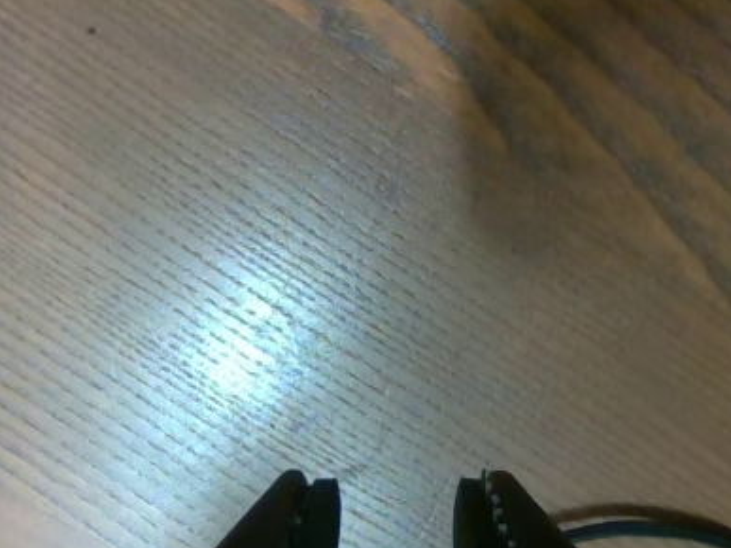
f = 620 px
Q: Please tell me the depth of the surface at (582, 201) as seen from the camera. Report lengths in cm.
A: 17 cm
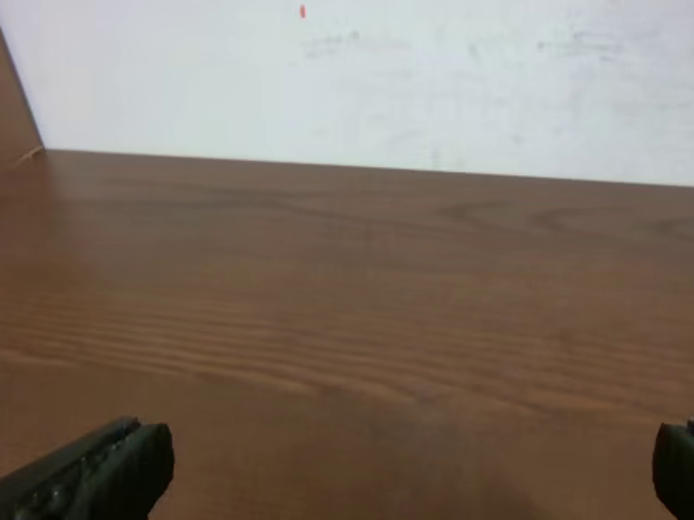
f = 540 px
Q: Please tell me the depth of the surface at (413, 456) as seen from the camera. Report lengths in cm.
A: 29 cm
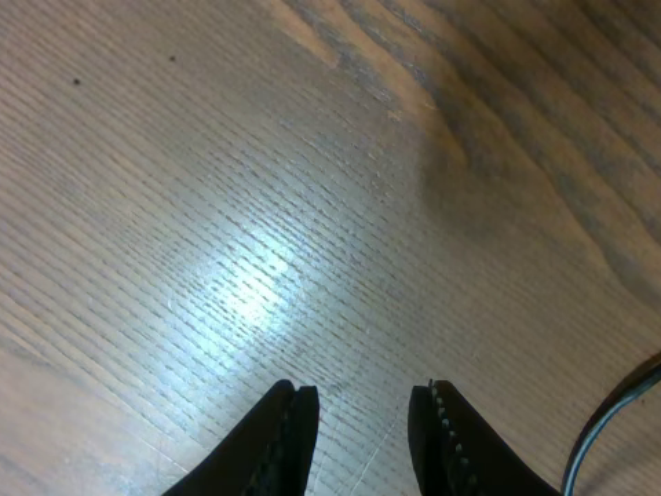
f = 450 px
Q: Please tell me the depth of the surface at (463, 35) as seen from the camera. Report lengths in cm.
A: 16 cm
